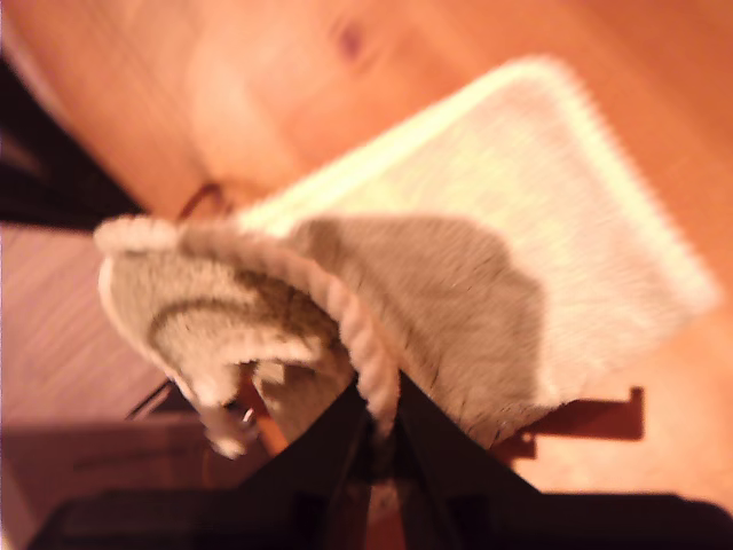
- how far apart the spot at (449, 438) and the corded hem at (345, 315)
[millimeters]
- About 35 mm.
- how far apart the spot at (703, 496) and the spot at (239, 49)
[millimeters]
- About 287 mm.
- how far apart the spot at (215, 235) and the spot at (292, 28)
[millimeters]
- About 180 mm.
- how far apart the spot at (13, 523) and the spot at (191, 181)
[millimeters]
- About 193 mm.
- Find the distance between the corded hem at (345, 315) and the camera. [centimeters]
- Depth: 11.5 cm.
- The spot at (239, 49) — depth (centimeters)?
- It's 27.0 cm away.
